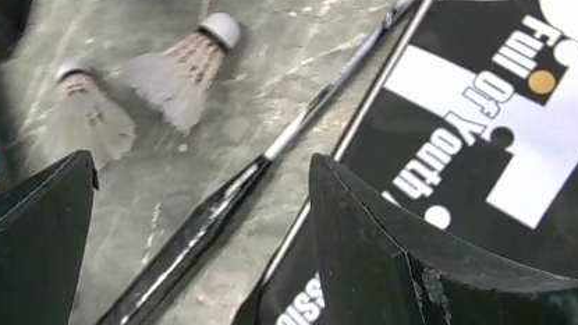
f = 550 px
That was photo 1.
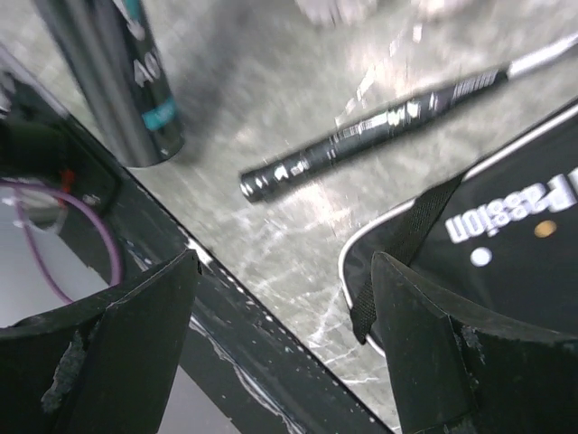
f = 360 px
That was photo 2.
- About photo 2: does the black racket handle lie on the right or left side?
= right
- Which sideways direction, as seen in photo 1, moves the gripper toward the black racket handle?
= left
